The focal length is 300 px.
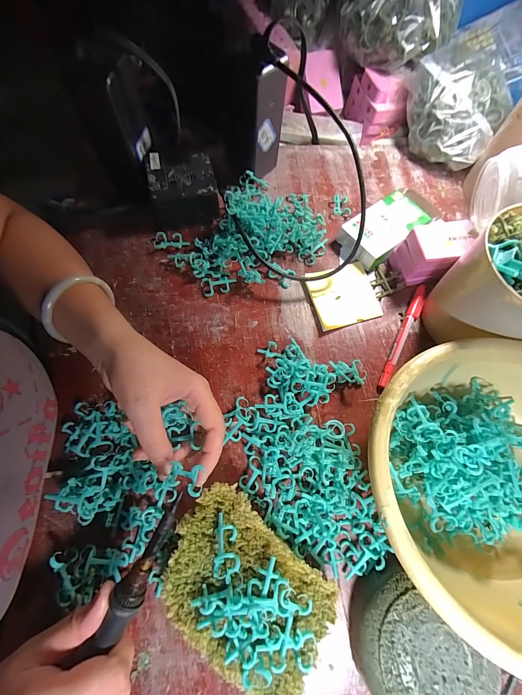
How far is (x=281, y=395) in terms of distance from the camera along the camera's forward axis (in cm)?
30.8

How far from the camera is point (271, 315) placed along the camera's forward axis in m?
0.345

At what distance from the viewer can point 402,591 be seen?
23.4cm

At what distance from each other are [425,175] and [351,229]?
17.4 cm

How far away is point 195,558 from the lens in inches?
9.12

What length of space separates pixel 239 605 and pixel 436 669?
5.98 inches

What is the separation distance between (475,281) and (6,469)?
0.392 m

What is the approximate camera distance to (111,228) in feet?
1.212

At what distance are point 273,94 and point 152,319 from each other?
272 millimetres

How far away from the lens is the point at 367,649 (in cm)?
22.4

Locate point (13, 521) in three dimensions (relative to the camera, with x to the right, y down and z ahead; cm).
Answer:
(-17.0, 12.0, 20.3)

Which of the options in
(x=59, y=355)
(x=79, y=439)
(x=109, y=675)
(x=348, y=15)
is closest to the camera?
(x=109, y=675)

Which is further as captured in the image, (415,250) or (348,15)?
(348,15)

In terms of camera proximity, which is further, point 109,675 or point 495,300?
point 495,300

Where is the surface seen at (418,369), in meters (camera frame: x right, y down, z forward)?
(0.137, 0.019, 0.257)

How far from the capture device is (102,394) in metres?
0.303

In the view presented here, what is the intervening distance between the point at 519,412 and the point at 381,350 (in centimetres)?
14.4

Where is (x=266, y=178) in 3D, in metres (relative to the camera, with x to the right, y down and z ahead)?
(0.007, -0.236, 0.411)

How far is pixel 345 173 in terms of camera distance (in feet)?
1.379

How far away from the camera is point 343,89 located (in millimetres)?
471

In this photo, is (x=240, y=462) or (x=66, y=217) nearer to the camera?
(x=240, y=462)

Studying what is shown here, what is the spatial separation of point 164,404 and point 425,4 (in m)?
0.554

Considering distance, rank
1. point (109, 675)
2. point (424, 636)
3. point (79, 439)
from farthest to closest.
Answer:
point (79, 439) > point (424, 636) > point (109, 675)
